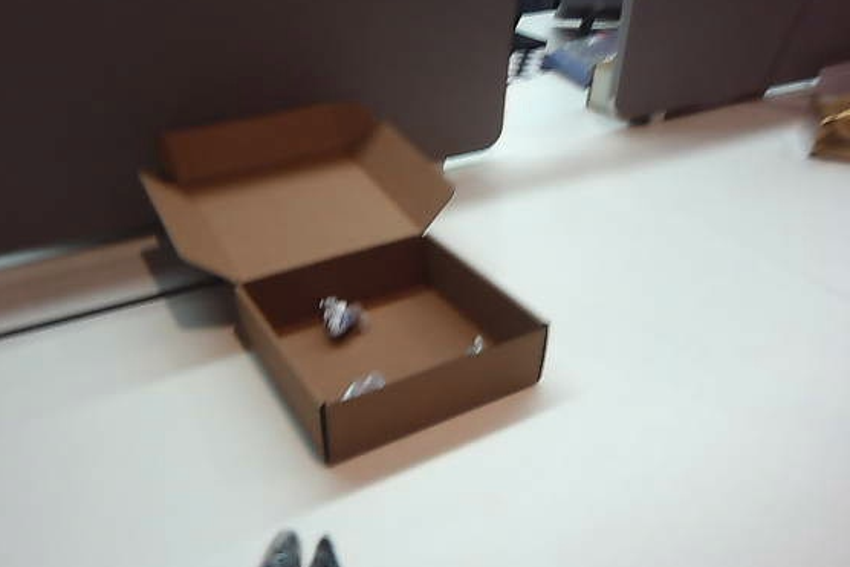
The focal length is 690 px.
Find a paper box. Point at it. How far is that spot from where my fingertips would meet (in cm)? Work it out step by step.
Where the fingertips would meet: at (305, 564), depth ≈ 9.5 cm
Paper box: at (311, 204), depth ≈ 73.4 cm
Forward = object depth − fingertip depth = 73.4 − 9.5 = 63.9 cm
Right of the fingertips ≈ -5.7 cm
Down from the fingertips ≈ -12.5 cm
Distance = √(forward² + right² + down²) = √(63.9² + (-5.7)² + (-12.5)²) = 65.4 cm
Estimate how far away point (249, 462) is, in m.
0.53
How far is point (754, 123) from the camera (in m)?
1.10
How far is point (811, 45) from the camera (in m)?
1.19
